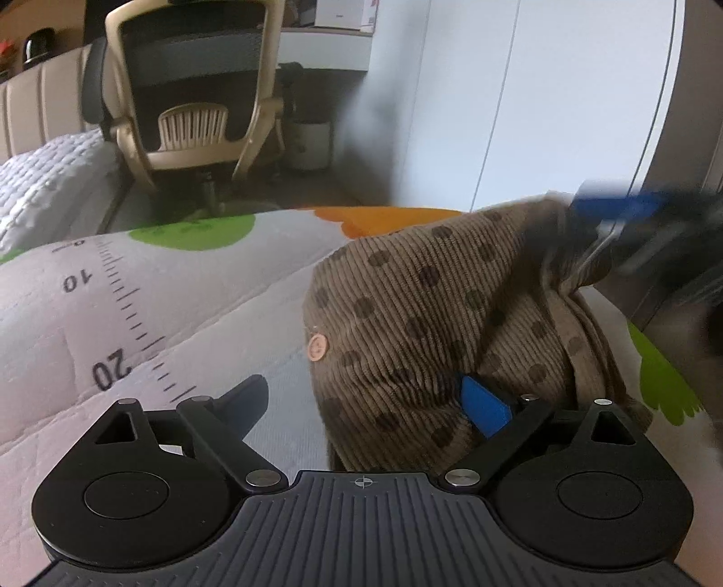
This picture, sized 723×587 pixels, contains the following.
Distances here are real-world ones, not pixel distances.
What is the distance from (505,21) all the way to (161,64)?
0.854m

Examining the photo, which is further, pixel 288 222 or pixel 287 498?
pixel 288 222

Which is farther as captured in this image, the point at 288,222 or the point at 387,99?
the point at 387,99

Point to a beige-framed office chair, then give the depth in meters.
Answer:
[190, 104], 0.704 meters

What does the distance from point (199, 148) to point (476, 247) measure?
0.876 m

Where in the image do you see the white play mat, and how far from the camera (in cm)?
(149,289), 22.7 cm

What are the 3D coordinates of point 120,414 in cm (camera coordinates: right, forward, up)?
(-6.8, 7.3, -3.3)

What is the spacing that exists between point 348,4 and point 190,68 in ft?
2.577

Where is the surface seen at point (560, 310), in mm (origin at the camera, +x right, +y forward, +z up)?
(104, 159, -8)

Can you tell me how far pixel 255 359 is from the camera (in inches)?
8.09

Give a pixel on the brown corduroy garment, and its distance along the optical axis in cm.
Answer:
[434,325], 14.0 cm

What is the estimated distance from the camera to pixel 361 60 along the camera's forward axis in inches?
41.21

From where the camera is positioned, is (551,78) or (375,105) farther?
(375,105)

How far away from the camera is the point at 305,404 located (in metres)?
0.187

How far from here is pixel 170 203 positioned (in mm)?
889

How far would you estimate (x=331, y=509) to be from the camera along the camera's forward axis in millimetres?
52

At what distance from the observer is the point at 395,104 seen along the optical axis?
3.408 feet

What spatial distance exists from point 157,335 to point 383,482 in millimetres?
210

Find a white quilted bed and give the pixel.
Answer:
(50, 181)

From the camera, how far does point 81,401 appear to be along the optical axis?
162mm

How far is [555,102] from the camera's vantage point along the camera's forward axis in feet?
1.674
